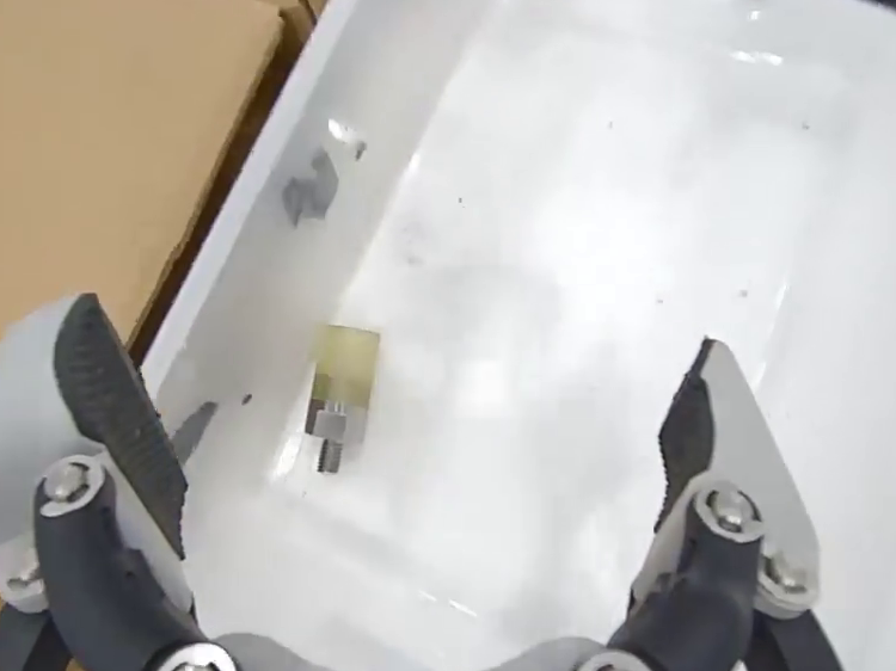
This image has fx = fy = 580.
Prompt: How much length does the small threaded fitting have?
Response: About 58 mm.

Prompt: Tell me the width of the small threaded fitting in the real world.
Response: About 25 mm.

Prompt: Quick one: depth of the small threaded fitting?
Response: About 227 mm.

